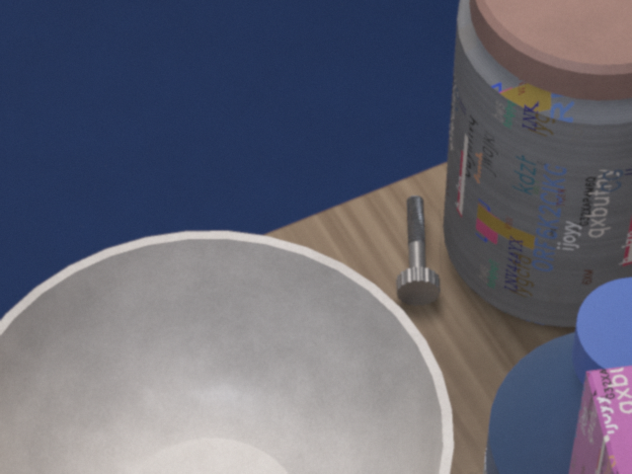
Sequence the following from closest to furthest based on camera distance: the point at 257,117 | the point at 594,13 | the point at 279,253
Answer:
the point at 594,13
the point at 279,253
the point at 257,117

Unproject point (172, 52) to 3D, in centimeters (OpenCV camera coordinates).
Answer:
(-12.6, -16.1, 186.7)

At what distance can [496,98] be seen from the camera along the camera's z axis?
0.625m

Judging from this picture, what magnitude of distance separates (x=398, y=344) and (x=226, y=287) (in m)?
0.061

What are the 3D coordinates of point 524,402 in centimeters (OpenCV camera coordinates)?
(5.3, 4.2, 54.0)

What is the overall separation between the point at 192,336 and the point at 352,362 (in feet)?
0.173

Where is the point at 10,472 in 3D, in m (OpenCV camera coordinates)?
(-0.091, 0.070, 0.639)

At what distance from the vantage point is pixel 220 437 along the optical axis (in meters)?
0.672

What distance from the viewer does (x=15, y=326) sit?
0.640 metres

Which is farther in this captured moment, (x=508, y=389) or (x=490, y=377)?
(x=490, y=377)

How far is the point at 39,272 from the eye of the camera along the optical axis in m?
1.722

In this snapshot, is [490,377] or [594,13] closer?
[594,13]

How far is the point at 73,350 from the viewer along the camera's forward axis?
0.661 metres

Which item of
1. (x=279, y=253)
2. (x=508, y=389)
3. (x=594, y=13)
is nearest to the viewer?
(x=508, y=389)

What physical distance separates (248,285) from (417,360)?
6.4cm

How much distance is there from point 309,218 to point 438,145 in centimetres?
107.9

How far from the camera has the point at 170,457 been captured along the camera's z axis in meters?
0.667

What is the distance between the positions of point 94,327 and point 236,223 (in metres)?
1.089

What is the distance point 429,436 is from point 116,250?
0.112m

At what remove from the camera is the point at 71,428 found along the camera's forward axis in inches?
26.02

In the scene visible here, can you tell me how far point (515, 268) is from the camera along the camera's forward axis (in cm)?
67.7

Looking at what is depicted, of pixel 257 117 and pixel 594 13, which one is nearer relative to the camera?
pixel 594 13

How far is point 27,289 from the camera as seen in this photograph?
5.615 feet
